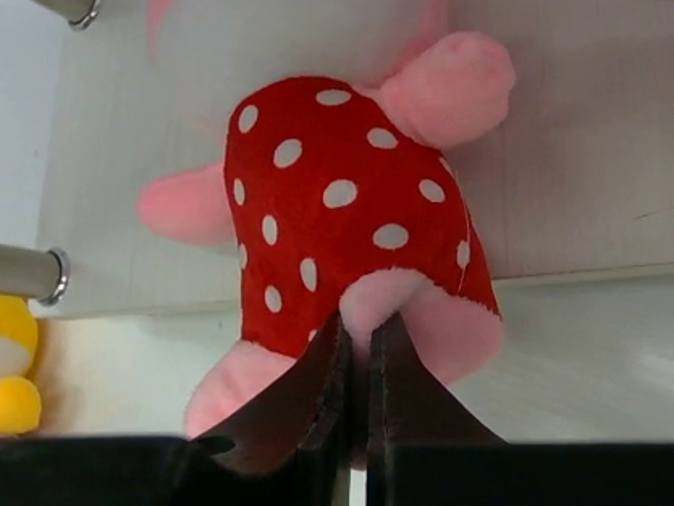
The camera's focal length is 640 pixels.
Input: I want the depth gap: how far behind point (x=404, y=351) is point (x=637, y=231), in inches? No need to be exact.
Output: Point (x=637, y=231) sits 3 inches further back.
Input: Order point (x=209, y=348) and point (x=180, y=177) by distance to the camera: which is closest?
Output: Point (x=180, y=177), I think.
Input: For this image, determine the depth of point (x=320, y=217). Use inches. No need to be exact.
Output: 6 inches from the camera.
